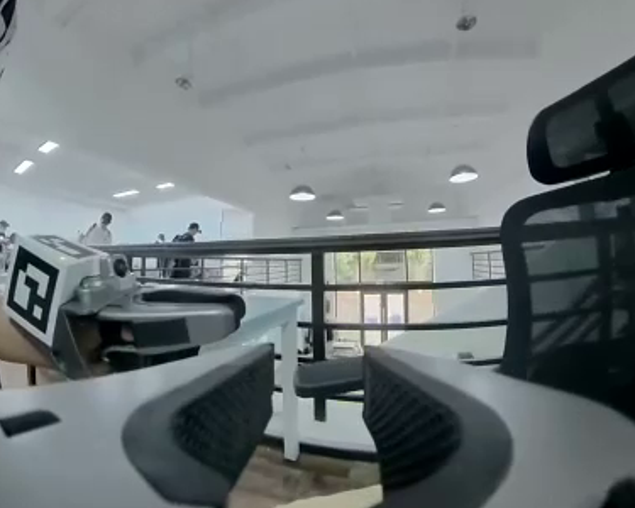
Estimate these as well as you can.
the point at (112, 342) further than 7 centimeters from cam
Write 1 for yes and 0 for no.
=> 1
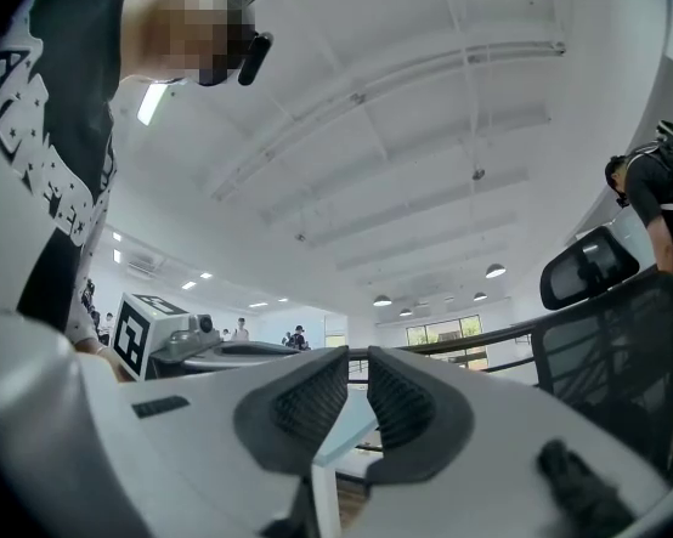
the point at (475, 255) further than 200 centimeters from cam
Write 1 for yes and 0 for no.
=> 1
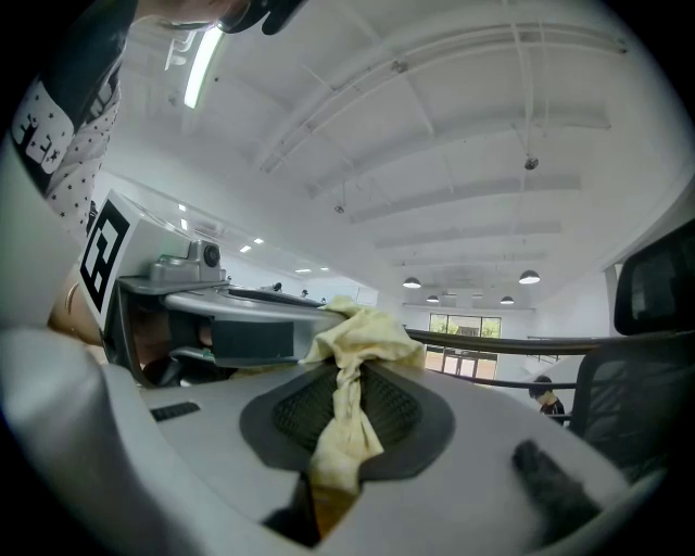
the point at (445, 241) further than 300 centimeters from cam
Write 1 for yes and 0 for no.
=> 1
